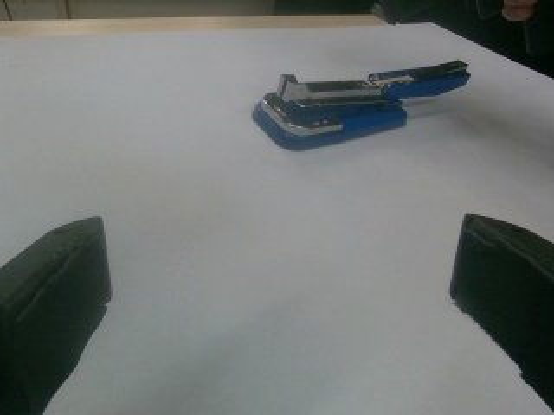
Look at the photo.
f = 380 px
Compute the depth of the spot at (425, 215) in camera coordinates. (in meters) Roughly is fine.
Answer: 0.25 m.
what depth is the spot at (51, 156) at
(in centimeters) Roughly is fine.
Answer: 21 cm.
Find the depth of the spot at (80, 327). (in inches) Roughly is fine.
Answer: 3 in.
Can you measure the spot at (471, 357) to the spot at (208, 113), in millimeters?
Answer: 226 mm.
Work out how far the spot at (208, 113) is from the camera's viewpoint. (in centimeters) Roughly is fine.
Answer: 28 cm.
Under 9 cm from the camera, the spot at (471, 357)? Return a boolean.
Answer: False
